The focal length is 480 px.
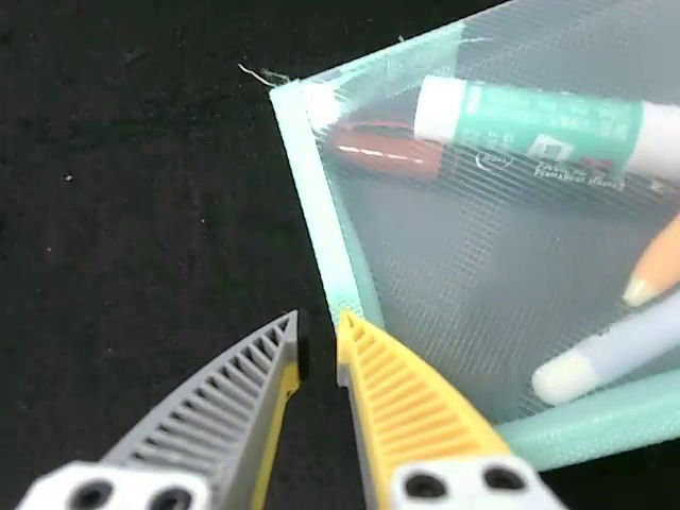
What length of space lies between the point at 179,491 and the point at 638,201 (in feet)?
0.479

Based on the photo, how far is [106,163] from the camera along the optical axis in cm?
18.8

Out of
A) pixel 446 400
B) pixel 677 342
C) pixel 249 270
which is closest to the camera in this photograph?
pixel 446 400

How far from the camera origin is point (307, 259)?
163mm

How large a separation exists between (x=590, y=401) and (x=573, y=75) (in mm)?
101

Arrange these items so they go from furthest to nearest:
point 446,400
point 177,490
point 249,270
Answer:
1. point 249,270
2. point 446,400
3. point 177,490

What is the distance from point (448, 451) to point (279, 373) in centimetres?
4.0

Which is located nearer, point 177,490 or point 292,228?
point 177,490

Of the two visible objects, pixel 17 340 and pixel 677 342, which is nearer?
pixel 677 342

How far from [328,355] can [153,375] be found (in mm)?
60

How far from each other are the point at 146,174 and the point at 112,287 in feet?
0.143

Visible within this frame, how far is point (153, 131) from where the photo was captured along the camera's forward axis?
0.187m

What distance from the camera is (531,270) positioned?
0.487ft

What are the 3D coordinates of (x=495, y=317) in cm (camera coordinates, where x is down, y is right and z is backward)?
(2.1, 5.1, -14.8)

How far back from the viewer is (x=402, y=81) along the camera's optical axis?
0.167 metres

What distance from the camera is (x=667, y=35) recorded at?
0.510 feet

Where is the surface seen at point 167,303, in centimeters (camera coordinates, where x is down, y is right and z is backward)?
(1.9, -5.6, -16.9)

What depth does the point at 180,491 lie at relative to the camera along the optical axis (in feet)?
0.230

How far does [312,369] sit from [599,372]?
8.3cm

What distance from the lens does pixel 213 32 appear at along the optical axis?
194 millimetres

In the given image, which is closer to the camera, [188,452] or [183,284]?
[188,452]

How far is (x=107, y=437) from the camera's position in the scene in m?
0.161

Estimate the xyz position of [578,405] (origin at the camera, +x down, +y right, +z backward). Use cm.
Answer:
(4.2, 6.7, -13.1)
